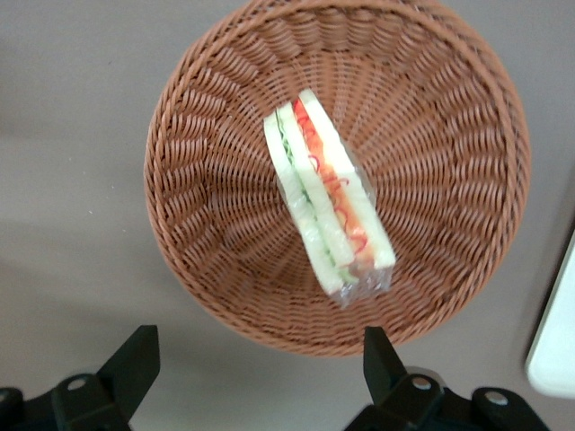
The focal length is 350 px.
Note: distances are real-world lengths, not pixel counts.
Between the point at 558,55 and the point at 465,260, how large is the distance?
18.2 cm

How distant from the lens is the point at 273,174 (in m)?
0.300

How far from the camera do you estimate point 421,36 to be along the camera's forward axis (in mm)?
238

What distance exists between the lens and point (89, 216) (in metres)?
0.339

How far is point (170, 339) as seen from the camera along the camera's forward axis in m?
0.376

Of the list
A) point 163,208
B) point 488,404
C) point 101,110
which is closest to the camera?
point 488,404

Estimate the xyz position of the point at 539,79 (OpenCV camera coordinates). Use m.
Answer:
(0.206, -0.117, 0.287)

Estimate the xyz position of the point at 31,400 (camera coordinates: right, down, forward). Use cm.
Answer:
(-7.8, 5.5, 10.5)

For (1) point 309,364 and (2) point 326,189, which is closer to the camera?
(2) point 326,189

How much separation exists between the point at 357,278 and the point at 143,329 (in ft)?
0.390

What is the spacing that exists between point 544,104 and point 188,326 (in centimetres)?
39.4

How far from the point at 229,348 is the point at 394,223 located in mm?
220

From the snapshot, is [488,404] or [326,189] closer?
[488,404]

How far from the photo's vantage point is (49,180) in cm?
33.1

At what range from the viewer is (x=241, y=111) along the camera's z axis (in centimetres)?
29.3

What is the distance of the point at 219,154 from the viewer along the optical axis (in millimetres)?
304

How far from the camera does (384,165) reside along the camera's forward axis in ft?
0.983

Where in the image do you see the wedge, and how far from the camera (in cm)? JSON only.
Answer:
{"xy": [327, 220], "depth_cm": 21.6}
